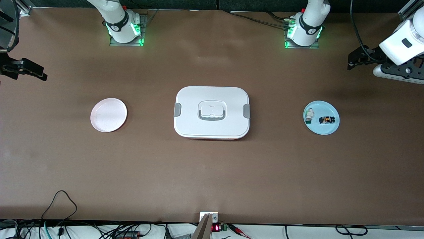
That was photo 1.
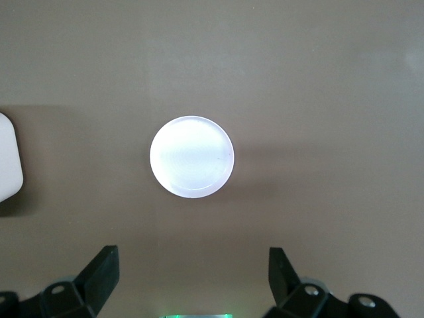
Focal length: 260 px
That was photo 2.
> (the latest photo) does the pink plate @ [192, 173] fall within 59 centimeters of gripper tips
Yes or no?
Yes
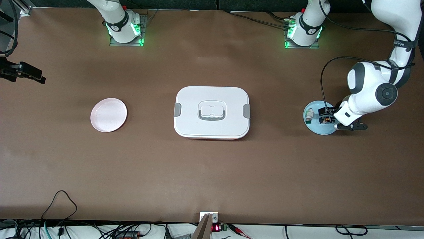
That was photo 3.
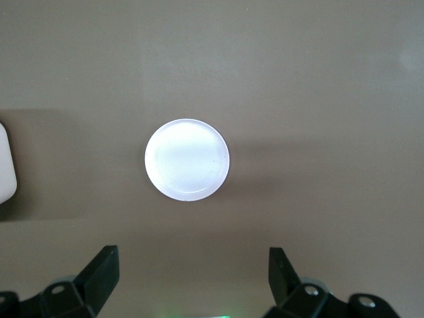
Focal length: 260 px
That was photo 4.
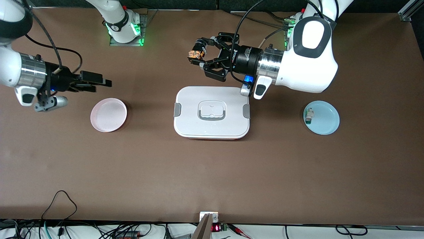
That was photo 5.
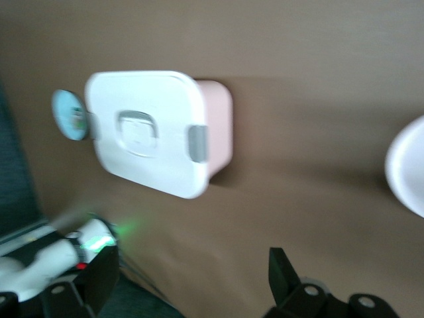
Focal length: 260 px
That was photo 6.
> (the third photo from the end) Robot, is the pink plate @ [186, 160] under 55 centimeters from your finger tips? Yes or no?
Yes
